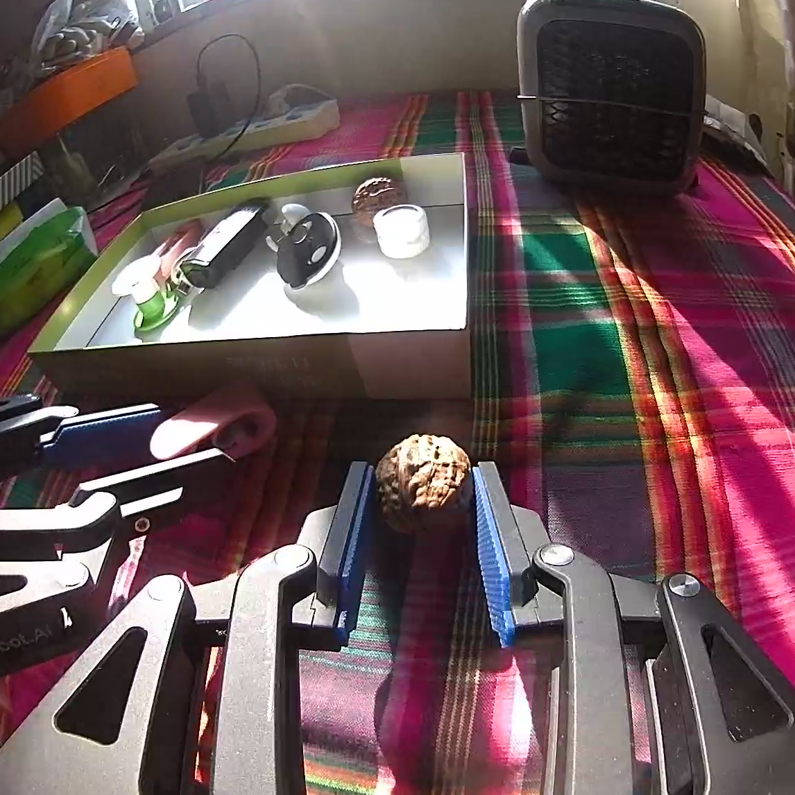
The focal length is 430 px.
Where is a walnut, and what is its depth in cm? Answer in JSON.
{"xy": [423, 490], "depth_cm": 10.6}
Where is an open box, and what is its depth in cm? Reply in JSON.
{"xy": [255, 361], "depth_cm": 14.6}
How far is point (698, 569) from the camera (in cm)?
10.0
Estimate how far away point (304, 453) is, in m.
0.150
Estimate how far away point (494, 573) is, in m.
0.081
